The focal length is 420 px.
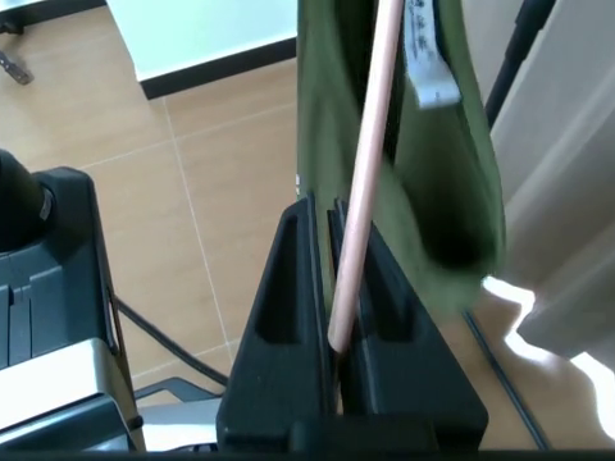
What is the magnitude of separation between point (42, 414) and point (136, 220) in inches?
42.09

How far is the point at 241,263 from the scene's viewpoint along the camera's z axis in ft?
4.000

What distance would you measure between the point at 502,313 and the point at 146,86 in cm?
147.9

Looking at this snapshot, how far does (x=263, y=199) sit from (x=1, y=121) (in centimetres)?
116.7

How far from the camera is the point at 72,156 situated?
147.8 cm

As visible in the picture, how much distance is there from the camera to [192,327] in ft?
3.681

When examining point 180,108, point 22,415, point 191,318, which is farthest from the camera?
point 180,108

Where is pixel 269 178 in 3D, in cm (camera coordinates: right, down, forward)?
(-12.7, -17.3, 138.3)

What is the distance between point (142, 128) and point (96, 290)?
4.302 ft

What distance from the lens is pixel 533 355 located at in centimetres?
102.0

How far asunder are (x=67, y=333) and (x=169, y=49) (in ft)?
4.887

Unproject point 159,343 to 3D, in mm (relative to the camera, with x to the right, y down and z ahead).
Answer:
(-399, 305, 1101)

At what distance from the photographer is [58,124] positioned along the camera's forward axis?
157.4cm

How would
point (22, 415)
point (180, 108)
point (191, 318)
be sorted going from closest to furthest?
point (22, 415)
point (191, 318)
point (180, 108)

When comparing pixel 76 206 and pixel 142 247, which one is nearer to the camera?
pixel 76 206

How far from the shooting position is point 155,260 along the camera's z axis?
1235 mm

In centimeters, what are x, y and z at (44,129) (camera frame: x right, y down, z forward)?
(-102.4, -39.2, 156.5)

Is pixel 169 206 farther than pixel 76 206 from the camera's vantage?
Yes

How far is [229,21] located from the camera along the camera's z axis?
158.4cm

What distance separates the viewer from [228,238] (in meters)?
1.265

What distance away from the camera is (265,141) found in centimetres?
147.2

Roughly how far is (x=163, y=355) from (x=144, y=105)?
1.010 metres

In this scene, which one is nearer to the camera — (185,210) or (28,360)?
(28,360)
